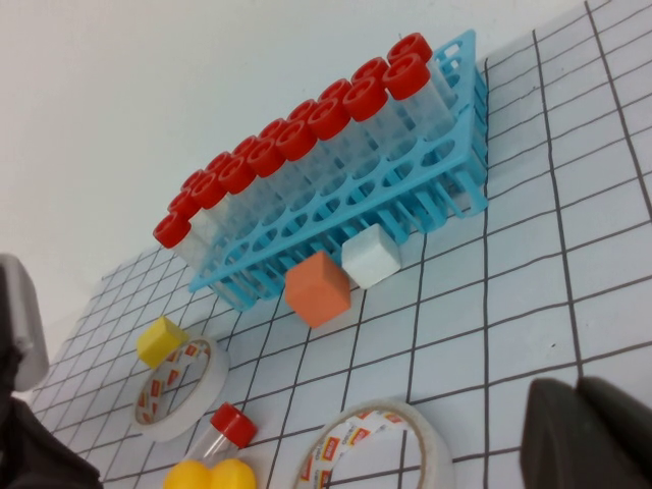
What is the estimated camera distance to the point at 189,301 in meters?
0.605

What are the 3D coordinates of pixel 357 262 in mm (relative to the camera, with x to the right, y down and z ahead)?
(27, 6, 419)

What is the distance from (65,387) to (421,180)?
459mm

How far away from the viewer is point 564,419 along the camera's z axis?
0.310 ft

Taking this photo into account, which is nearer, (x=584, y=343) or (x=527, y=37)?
(x=584, y=343)

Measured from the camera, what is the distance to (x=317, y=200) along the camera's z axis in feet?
1.522

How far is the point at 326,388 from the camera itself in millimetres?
387

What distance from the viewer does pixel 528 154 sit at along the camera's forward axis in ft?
1.388

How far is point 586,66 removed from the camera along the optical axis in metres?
0.452

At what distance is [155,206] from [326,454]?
489 mm

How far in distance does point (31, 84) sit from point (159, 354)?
0.349 meters

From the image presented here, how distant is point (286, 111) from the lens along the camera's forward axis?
63.7 centimetres

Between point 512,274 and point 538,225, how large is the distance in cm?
3.8

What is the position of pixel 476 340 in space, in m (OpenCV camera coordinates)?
(0.086, 0.048, 0.337)

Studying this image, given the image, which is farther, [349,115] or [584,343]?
[349,115]

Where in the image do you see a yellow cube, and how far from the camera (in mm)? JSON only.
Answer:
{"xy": [164, 339], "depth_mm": 511}

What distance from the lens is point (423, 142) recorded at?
421mm
